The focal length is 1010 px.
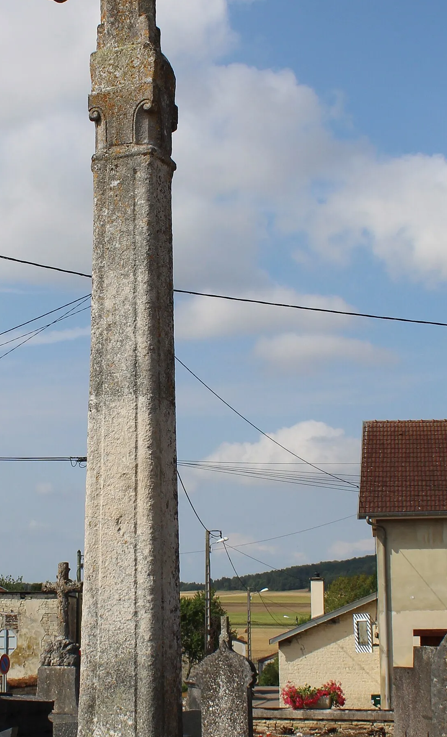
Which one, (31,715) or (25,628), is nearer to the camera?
(31,715)

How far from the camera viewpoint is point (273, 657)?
59.0 meters

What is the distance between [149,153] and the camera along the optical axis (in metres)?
5.06

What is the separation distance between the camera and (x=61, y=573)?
1716 centimetres

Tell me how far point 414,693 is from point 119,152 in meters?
7.78

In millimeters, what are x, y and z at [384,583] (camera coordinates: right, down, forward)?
(3465, 4637, 21793)

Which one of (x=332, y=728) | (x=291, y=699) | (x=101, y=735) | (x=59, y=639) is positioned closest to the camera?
(x=101, y=735)

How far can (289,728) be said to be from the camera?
1834 centimetres

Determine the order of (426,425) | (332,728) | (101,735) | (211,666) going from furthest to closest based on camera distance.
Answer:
(426,425)
(332,728)
(211,666)
(101,735)

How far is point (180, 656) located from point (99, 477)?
932mm

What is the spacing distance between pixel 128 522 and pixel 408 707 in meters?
7.32

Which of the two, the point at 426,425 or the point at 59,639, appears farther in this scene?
the point at 426,425

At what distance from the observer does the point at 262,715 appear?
18.8 m

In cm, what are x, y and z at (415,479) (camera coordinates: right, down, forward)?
(435, 253, 2312)

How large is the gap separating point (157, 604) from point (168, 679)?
1.25 feet

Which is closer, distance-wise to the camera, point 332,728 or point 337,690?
point 332,728

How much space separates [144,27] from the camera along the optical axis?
5.27 meters

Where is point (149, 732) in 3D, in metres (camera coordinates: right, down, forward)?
(-0.33, 1.65, 4.51)

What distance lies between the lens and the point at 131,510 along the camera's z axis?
467 cm

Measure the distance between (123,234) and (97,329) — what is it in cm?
49

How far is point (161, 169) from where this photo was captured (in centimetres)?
512

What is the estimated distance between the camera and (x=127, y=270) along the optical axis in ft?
16.1

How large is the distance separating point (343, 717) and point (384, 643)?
3.27 m
